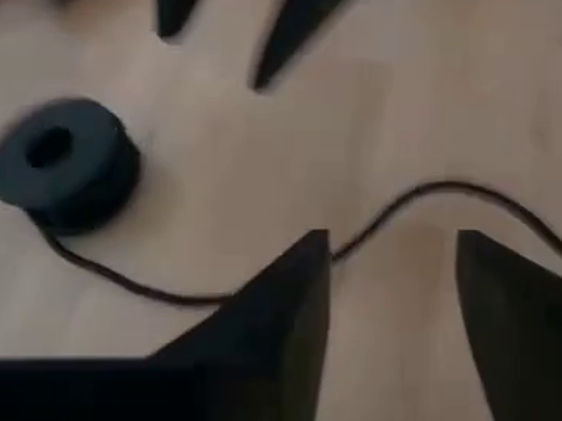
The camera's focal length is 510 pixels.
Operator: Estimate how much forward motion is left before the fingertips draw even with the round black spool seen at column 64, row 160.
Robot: Estimated 14.1 cm.
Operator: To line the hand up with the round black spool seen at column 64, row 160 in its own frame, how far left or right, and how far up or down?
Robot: Move the gripper 15.2 cm to the left and 2.9 cm down.
